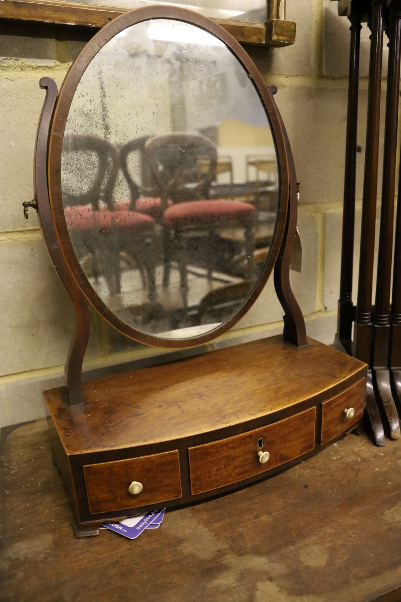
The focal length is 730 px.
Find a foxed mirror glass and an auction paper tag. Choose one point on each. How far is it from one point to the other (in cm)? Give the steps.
Foxed mirror glass: pixel (169, 177), depth: about 95.0 cm
Auction paper tag: pixel (136, 523), depth: about 85.5 cm
Gap in the image plane: about 42.4 cm
Depth gap = 95.0 - 85.5 = 9.5 cm
Distance = sqrt(gap in the image plane^2 + depth gap^2) = sqrt(42.4^2 + 9.5^2) = 43.5 cm
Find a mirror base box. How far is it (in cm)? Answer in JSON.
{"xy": [200, 427], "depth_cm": 86.0}
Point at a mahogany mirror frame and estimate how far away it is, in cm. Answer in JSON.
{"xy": [57, 165], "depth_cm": 87.1}
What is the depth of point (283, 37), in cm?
107.7
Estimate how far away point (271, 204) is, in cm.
101.9
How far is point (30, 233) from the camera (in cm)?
101.6
